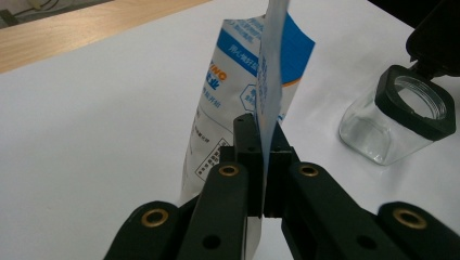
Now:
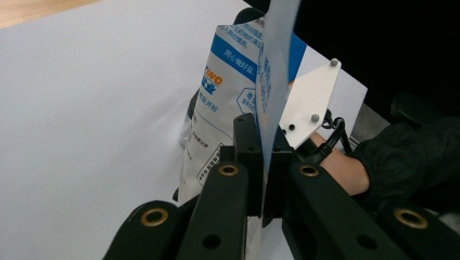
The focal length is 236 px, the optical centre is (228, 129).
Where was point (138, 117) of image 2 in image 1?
[293, 109]
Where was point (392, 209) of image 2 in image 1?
on the gripper
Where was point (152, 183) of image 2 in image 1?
hidden
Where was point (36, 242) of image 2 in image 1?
hidden
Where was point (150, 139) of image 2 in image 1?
[309, 132]
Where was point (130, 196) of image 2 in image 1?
hidden
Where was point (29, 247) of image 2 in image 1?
hidden
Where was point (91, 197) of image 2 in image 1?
hidden
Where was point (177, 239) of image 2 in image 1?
on the gripper
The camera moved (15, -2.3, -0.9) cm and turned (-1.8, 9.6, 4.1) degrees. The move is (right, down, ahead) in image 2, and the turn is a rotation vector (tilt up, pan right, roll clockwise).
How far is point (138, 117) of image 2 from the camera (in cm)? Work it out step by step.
Same point in image 1: (293, 109)
Lens distortion: small
Corrected for the turn = (293, 109) rotated by (1.8, -9.6, -4.1) degrees = (250, 99)
Shift in x = 250 - 138 = 112 px
Pixels from centre = 250 - 228 = 22 px
Depth = (focal length * move right - pixels from centre * move ahead) / shift = (236 * 15 - 22 * (-0.9)) / 112 = (3540 - (-19.8)) / 112 = 3559.8 / 112 = 31.8 cm
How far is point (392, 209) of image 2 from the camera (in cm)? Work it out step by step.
Same point in image 1: it moves with the camera, so can't triangulate
Estimated depth ~ 6.0 cm
